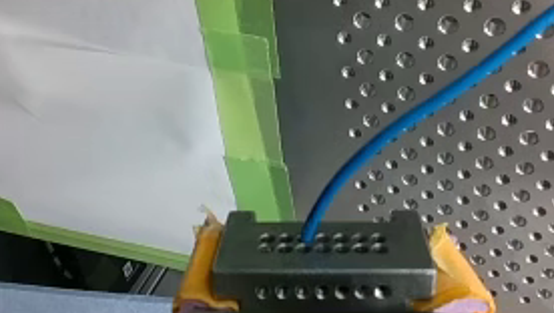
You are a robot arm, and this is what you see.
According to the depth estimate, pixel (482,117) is 30 cm from the camera.
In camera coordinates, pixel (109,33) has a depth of 36 cm.
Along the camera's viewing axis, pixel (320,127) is 34 cm out.
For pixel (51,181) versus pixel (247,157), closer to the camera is pixel (247,157).
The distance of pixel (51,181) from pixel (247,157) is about 20 cm.
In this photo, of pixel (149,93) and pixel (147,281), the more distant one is pixel (147,281).
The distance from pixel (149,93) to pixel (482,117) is 20 cm.
